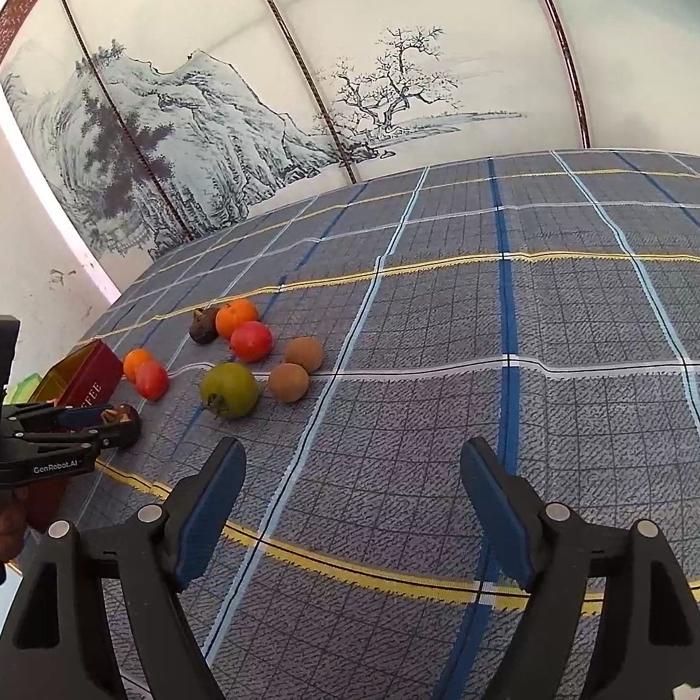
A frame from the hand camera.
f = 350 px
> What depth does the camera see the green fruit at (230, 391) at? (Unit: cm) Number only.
19.9
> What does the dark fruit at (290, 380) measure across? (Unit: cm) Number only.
2.5
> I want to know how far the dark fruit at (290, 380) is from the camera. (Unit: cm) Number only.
20.1
